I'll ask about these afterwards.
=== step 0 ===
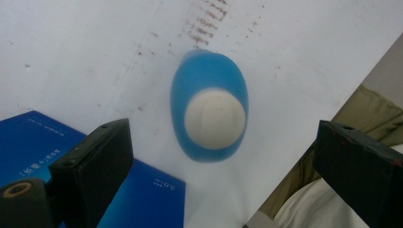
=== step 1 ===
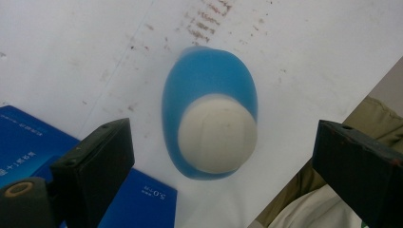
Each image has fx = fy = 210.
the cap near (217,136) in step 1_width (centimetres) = 3.2
